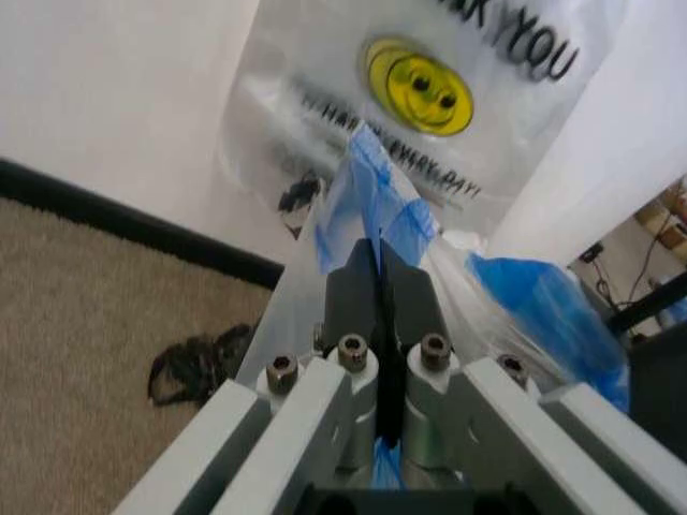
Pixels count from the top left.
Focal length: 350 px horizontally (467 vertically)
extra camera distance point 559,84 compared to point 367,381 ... 29 cm.
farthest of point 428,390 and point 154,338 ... Point 154,338.
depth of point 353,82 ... 37 cm.
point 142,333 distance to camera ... 48 cm.
